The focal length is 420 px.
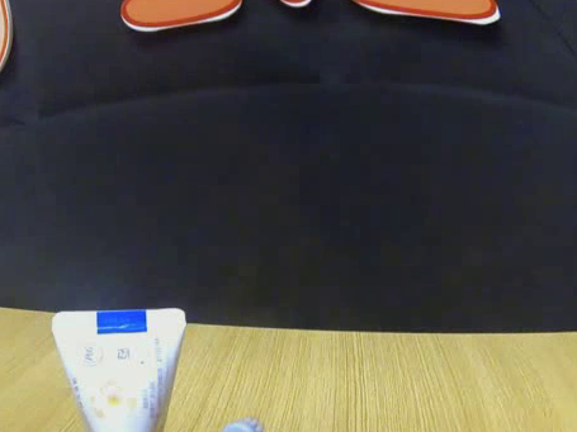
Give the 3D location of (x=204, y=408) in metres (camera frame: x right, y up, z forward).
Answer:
(-0.064, -0.192, 0.319)

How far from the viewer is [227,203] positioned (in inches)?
16.34

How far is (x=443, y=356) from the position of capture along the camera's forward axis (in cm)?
40.9

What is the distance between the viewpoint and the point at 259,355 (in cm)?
41.2

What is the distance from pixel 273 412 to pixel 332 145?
0.905ft

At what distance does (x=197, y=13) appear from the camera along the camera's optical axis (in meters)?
0.342

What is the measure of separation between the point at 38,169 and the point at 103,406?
408 millimetres

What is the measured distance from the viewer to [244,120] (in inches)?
15.05

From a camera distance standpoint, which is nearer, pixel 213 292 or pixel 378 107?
pixel 378 107

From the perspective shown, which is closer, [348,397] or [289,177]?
[348,397]

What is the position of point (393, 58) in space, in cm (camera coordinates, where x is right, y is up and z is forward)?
(11.1, 16.2, 34.4)

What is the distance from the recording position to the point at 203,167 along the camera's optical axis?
0.403 metres

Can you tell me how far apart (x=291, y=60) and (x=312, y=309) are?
0.295 meters

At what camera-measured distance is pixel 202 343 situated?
432mm

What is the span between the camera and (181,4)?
33.8cm

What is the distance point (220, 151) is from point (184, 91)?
75 millimetres

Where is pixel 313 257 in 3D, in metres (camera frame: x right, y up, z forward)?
(0.027, -0.048, 0.430)

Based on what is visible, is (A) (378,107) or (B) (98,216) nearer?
(A) (378,107)

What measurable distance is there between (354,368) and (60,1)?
52.8 cm

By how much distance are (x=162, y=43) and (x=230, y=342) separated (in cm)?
36.6

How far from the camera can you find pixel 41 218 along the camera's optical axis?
0.439 meters
